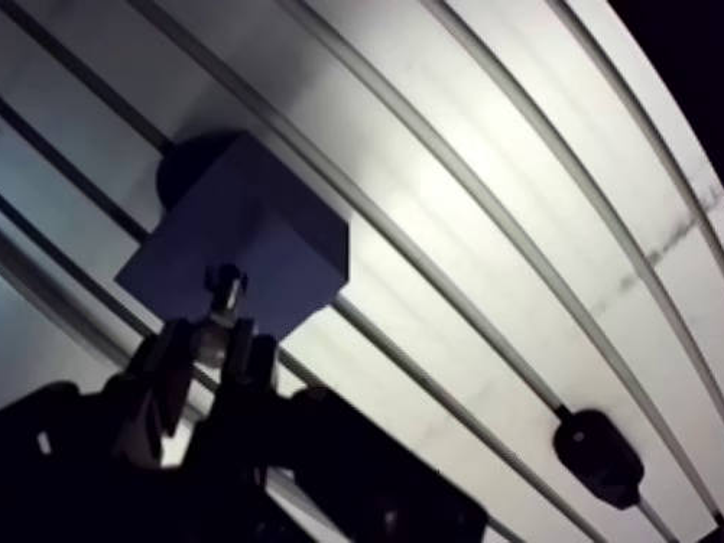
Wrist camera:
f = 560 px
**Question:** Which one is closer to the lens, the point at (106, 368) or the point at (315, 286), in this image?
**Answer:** the point at (315, 286)

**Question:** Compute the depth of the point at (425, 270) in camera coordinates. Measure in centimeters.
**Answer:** approximately 31.5 cm

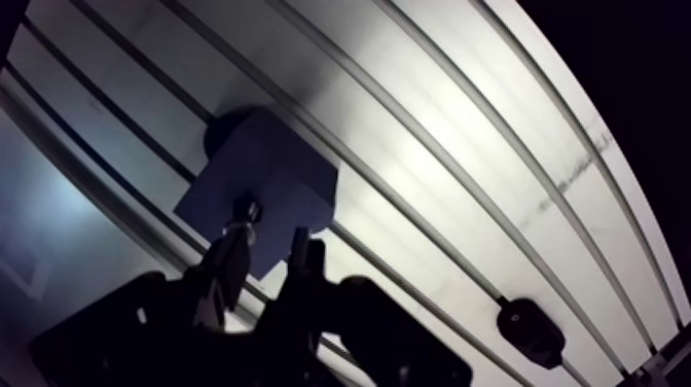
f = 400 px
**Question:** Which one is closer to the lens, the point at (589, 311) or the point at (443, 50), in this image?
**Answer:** the point at (443, 50)

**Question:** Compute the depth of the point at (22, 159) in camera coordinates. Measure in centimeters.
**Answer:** approximately 28.8 cm

